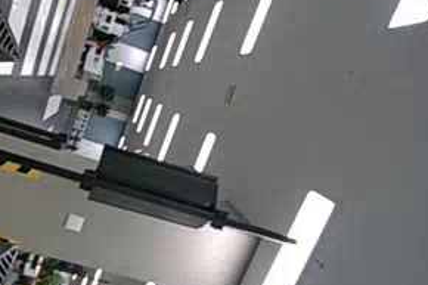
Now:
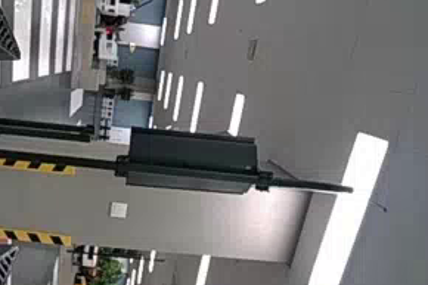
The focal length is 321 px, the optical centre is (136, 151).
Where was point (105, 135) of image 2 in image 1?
[74, 145]
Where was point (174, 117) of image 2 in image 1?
[145, 142]
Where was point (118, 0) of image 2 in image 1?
[114, 20]
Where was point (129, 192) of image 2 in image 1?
[88, 207]
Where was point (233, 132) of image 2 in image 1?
[199, 168]
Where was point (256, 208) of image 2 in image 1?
[207, 245]
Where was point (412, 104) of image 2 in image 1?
[358, 174]
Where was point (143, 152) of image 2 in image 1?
[111, 171]
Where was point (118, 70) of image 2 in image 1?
[100, 85]
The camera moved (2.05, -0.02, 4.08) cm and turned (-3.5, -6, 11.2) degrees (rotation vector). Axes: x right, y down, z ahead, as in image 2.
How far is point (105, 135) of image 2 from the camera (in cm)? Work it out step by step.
In image 1: (74, 145)
Lens distortion: small
With the camera's turn undone = (74, 145) rotated by (3.5, 6, -11.2) degrees = (106, 134)
Parallax in x = 106 − 105 = 1 px, too small to triangulate
Estimated depth ≈ 1102.4 cm
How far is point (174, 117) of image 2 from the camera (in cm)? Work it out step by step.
In image 1: (145, 142)
Lens distortion: small
With the camera's turn undone = (145, 142) rotated by (3.5, 6, -11.2) degrees = (175, 117)
Parallax in x = 175 − 174 = 1 px, too small to triangulate
Estimated depth ≈ 865.9 cm
